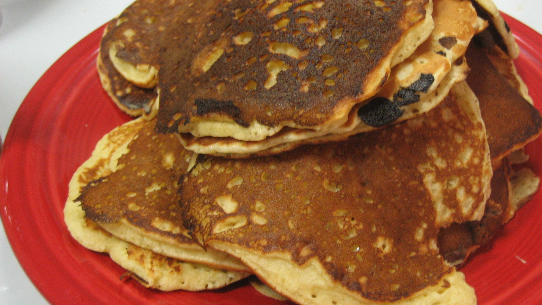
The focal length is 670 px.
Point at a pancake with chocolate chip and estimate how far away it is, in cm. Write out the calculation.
Pixel: (355, 215)
Opposite edges: (193, 233), (485, 203)
Size in the image = sqrt((485 - 193)^2 + (233 - 203)^2) = 294 px
Real size ≈ 12.7 cm
Depth = focal length * real size / size in the image = 670 * 12.7 / 294 = 28.9 cm
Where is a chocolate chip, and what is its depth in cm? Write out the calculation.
Pixel: (380, 112)
Opposite edges: (358, 114), (402, 110)
Size in the image = sqrt((402 - 358)^2 + (114 - 110)^2) = 44 px
Real size ≈ 1.8 cm
Depth = focal length * real size / size in the image = 670 * 1.8 / 44 = 27.4 cm
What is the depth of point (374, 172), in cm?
29.4
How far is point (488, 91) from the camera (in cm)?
33.3
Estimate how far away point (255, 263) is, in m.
0.278
